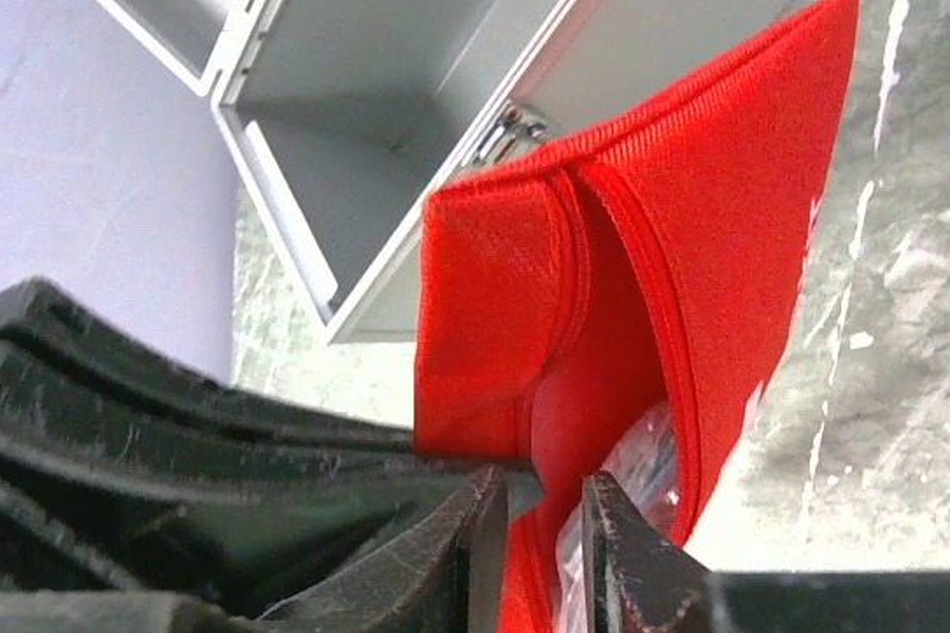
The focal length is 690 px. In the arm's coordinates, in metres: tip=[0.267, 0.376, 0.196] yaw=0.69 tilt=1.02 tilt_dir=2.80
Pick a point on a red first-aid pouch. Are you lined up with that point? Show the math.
Red first-aid pouch: at (610, 274)
Spot straight below the gripper: (652, 458)
Gap right in the image ≈ 0.011 m (as if seen from straight overhead; perspective puts the point's pixel left of the landing spot)
Gap up in the image ≈ 0.043 m
Image right, in the arm's axes = (cos(yaw), sin(yaw)) = (cos(0.69), sin(0.69)) = (0.771, 0.637)
Image up, in the arm's axes = (-sin(yaw), cos(yaw)) = (-0.637, 0.771)
Move = gap right * image right + gap up * image up = 0.011 * (0.771, 0.637) + 0.043 * (-0.637, 0.771) = (-0.019, 0.040) m
New position = tip + move = (0.267, 0.376) + (-0.019, 0.040) = (0.248, 0.416) m
Distance to move = sqrt((-0.019)^2 + 0.040^2) = 0.044 m
Lined up (within 0.02 m)? 0.044 >= 0.02, so no
